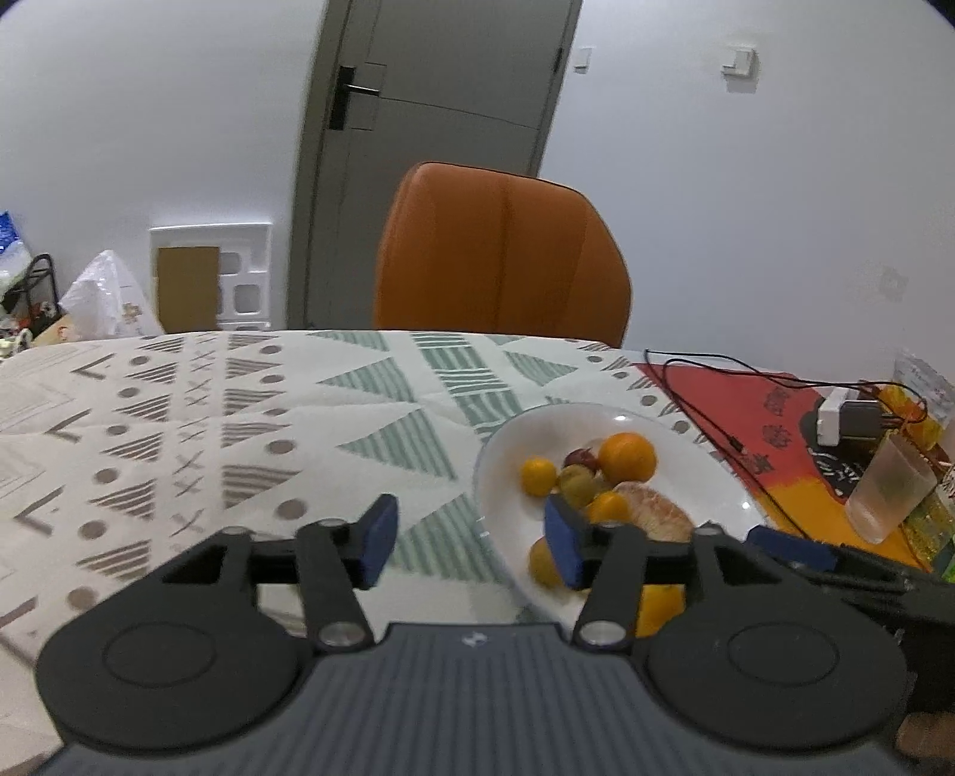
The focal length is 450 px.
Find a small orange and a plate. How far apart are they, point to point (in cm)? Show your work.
Small orange: pixel (628, 456), depth ≈ 29.0 cm
Plate: pixel (687, 475), depth ≈ 30.5 cm
Difference across the image ≈ 5.9 cm
Depth difference = 30.5 − 29.0 = 1.5 cm
Distance = √(difference across the image² + depth difference²) = √(5.9² + 1.5²) = 6.1 cm
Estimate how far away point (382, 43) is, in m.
1.100
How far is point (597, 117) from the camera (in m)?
1.212
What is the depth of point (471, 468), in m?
0.296
